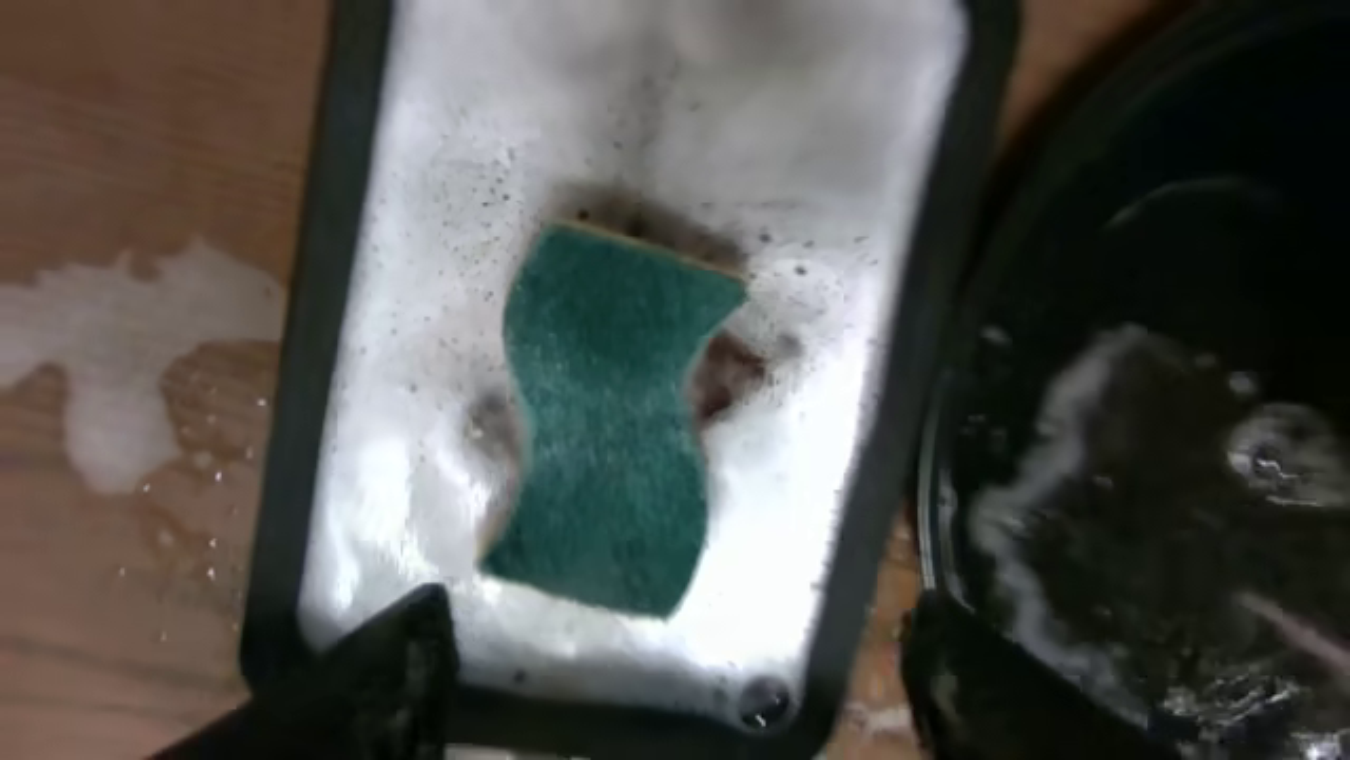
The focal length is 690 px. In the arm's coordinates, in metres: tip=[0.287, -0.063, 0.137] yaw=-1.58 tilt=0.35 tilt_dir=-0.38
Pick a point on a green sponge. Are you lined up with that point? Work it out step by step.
Green sponge: pixel (612, 412)
Spot straight below the gripper: (624, 439)
Gap right in the picture ≈ -0.003 m
Gap up in the picture ≈ 0.009 m
Picture right, in the arm's axes = (cos(yaw), sin(yaw)) = (cos(-1.58), sin(-1.58)) = (-0.009, -1.000)
Picture up, in the arm's axes = (-sin(yaw), cos(yaw)) = (1.000, -0.009)
Move = gap right × picture right + gap up × picture up = -0.003 × (-0.009, -1.000) + 0.009 × (1.000, -0.009) = (0.009, 0.003) m
New position = tip + move = (0.287, -0.063) + (0.009, 0.003) = (0.296, -0.060) m
Distance to move = √(0.009² + 0.003²) = 0.009 m
Lined up (within 0.02 m)? 0.009 < 0.02, so yes
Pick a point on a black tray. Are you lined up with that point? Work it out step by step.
Black tray: pixel (903, 317)
Spot straight below the gripper: (624, 439)
Gap right in the picture ≈ 0.098 m
Gap up in the picture ≈ 0.038 m
Picture right, in the arm's axes = (cos(yaw), sin(yaw)) = (cos(-1.58), sin(-1.58)) = (-0.009, -1.000)
Picture up, in the arm's axes = (-sin(yaw), cos(yaw)) = (1.000, -0.009)
Move = gap right × picture right + gap up × picture up = 0.098 × (-0.009, -1.000) + 0.038 × (1.000, -0.009) = (0.037, -0.098) m
New position = tip + move = (0.287, -0.063) + (0.037, -0.098) = (0.324, -0.161) m
Distance to move = √(0.037² + (-0.098)²) = 0.105 m
Lined up (within 0.02 m)? 0.105 ≥ 0.02, so no
